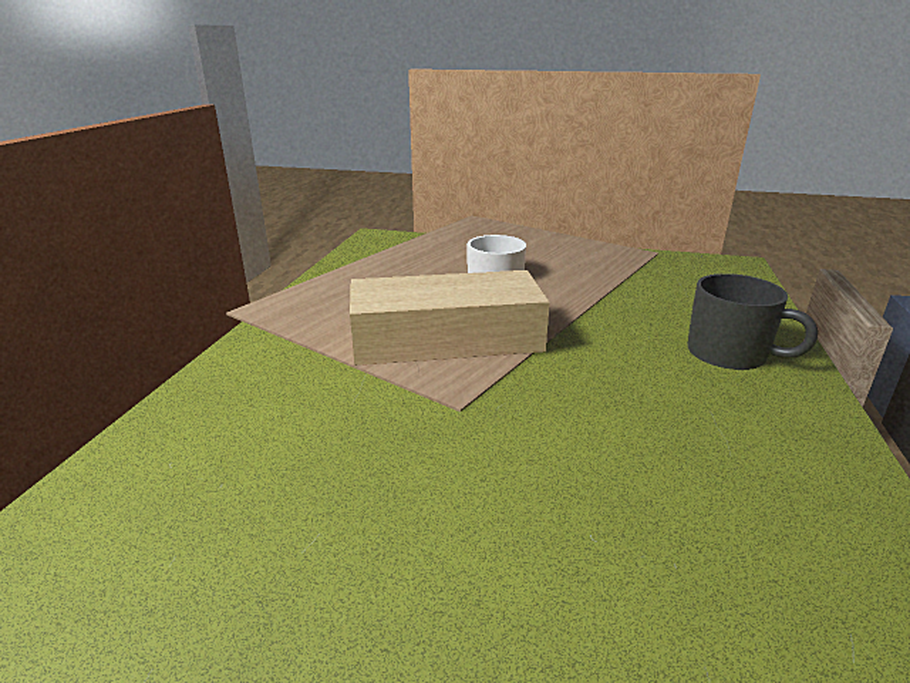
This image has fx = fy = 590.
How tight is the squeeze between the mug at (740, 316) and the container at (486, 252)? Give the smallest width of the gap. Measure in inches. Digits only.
9.0
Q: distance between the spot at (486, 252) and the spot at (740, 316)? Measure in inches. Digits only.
12.3
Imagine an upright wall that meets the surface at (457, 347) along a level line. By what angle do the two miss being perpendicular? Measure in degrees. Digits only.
90
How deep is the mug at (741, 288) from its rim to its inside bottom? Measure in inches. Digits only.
2.5
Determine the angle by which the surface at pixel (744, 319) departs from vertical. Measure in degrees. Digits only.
1
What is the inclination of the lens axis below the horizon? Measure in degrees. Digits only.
28
